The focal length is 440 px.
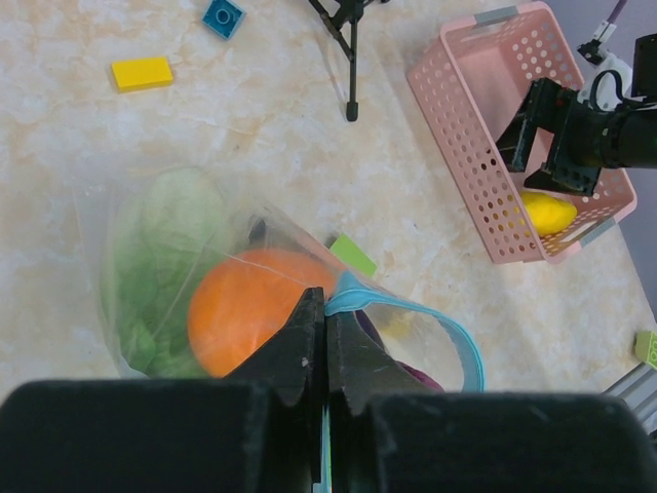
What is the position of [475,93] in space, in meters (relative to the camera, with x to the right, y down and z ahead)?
(0.201, -0.208, 0.605)

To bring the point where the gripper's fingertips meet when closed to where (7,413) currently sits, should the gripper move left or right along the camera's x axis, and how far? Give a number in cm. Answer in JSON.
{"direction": "left", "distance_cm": 2.3}

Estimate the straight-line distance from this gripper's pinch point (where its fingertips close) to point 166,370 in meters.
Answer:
0.28

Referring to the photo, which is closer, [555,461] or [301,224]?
[555,461]

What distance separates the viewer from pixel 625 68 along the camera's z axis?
0.47 meters

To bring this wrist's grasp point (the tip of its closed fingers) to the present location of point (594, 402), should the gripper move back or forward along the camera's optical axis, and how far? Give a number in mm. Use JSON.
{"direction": "back", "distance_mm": 115}

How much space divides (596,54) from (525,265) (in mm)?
260

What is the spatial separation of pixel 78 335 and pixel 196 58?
0.944ft

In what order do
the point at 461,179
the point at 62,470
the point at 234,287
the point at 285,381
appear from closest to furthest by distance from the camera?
the point at 62,470
the point at 285,381
the point at 234,287
the point at 461,179

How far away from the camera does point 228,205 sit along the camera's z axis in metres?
0.43

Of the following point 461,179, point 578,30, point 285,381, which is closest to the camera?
point 285,381

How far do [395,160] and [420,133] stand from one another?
0.06 meters

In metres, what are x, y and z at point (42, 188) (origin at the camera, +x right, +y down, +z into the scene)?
(-0.241, -0.049, 0.369)

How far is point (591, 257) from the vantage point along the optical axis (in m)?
0.65

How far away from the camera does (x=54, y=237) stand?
366 millimetres

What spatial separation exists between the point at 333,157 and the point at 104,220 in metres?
0.24

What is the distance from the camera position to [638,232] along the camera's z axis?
732mm

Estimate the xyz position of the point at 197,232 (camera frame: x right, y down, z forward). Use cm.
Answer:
(-12.1, -1.3, 40.8)

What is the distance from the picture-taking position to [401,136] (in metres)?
0.54

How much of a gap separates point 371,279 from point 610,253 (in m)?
0.42

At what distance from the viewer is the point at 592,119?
463 millimetres

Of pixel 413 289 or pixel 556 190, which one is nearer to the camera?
pixel 413 289

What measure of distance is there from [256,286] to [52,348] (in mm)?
241

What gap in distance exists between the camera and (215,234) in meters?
0.41

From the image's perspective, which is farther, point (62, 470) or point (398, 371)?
point (398, 371)

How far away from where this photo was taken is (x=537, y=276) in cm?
59.6

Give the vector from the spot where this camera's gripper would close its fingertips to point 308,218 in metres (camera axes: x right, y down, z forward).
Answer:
(-0.020, -0.049, 0.318)
